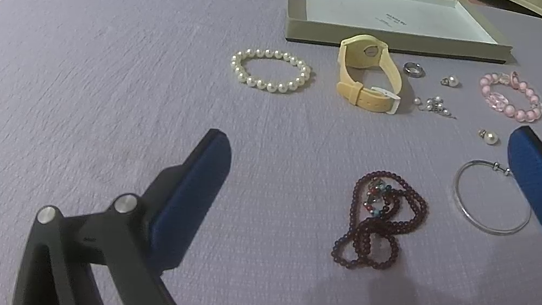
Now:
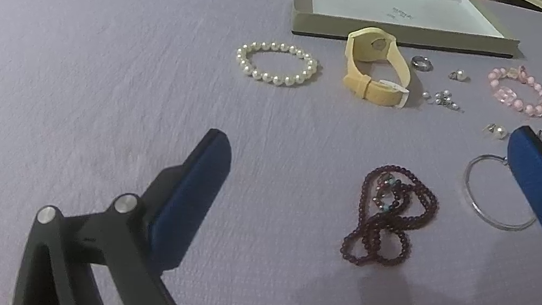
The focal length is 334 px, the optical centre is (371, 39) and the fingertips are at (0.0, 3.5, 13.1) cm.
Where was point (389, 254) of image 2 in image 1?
[379, 257]
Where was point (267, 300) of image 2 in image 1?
[262, 302]
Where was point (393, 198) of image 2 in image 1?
[384, 204]
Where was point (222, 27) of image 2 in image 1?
[218, 32]
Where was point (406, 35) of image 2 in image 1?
[399, 42]
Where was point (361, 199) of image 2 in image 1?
[352, 204]
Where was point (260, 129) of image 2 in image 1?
[256, 133]
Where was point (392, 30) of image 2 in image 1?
[385, 37]
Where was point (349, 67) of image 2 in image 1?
[342, 74]
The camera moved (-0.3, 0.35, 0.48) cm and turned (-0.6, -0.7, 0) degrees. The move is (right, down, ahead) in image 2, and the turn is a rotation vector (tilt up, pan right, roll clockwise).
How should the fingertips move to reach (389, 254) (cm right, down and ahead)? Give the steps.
In image 1: (379, 257)
Lens distortion: too large to triangulate
Depth by eye ≈ 16.4 cm
Right of the camera ≈ 1.1 cm
Down from the camera ≈ 12.4 cm
Offset = (right, down, depth) − fingertips = (1.1, 12.4, 16.4) − (0.0, 3.5, 13.1) = (1.1, 8.9, 3.3) cm
Is that point where the fingertips would close? no
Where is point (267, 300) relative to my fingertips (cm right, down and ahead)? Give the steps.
In image 1: (262, 302)
Lens distortion: too large to triangulate
Depth by eye ≈ 12.3 cm
Right of the camera ≈ -5.2 cm
Down from the camera ≈ 13.0 cm
Offset = (right, down, depth) − fingertips = (-5.2, 13.0, 12.3) − (0.0, 3.5, 13.1) = (-5.2, 9.5, -0.8) cm
Is that point where the fingertips would close? no
